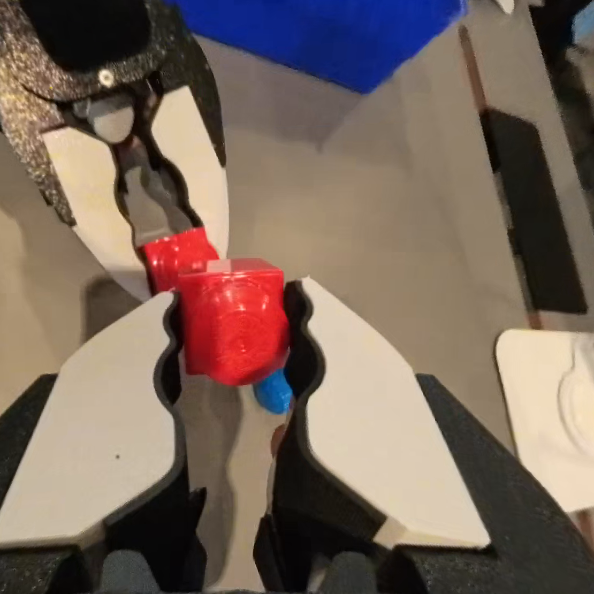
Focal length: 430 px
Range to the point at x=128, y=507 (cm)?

5.9 cm.

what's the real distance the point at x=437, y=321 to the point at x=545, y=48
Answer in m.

2.579 m.

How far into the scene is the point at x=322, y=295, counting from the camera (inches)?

4.7 in.

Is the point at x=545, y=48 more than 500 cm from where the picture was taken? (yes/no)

No.

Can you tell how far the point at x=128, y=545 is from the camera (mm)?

59 mm.

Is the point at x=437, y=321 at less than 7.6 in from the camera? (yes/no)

No.

